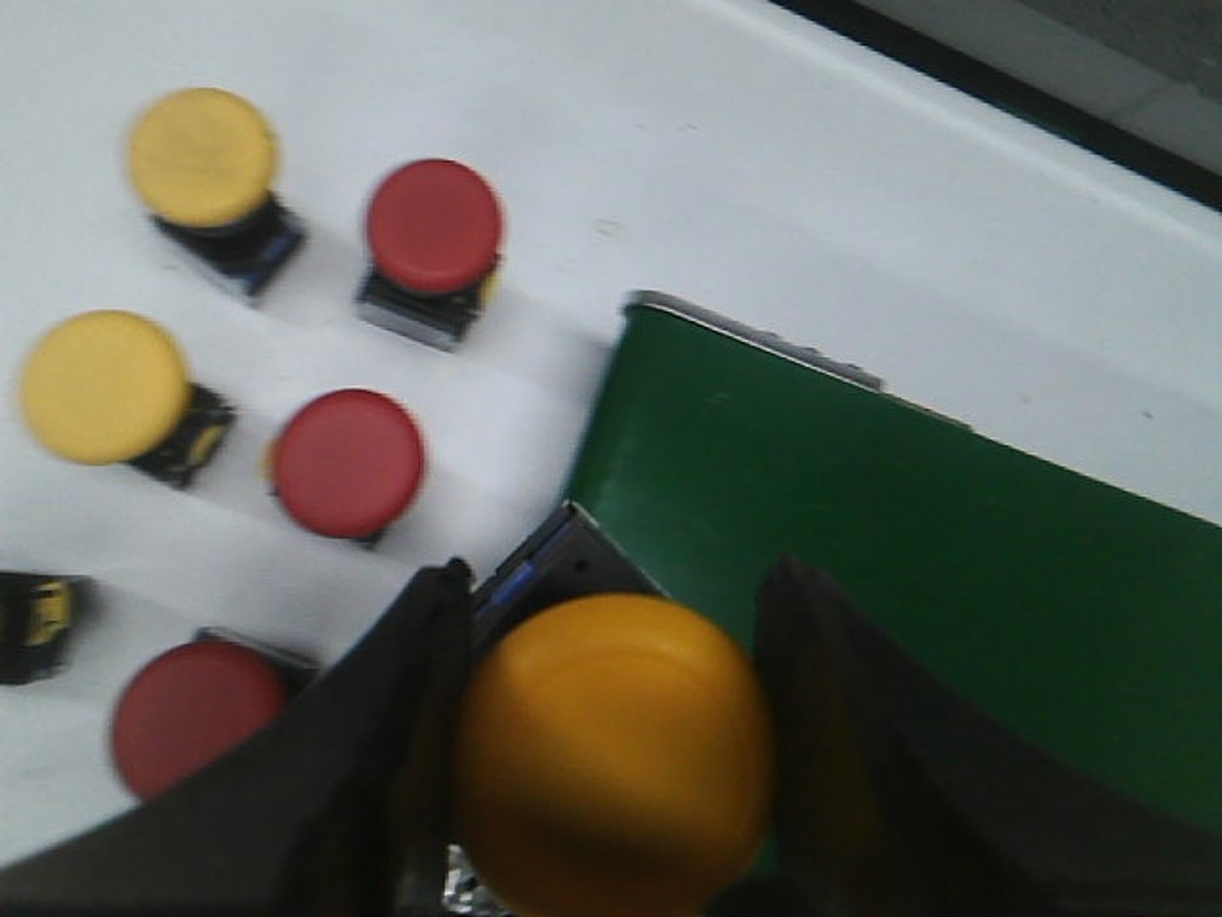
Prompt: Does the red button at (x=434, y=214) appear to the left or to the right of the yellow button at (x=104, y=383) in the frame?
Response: Right

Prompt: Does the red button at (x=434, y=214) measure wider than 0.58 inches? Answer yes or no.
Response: Yes

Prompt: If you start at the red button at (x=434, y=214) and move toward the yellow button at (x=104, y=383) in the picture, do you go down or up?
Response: Down

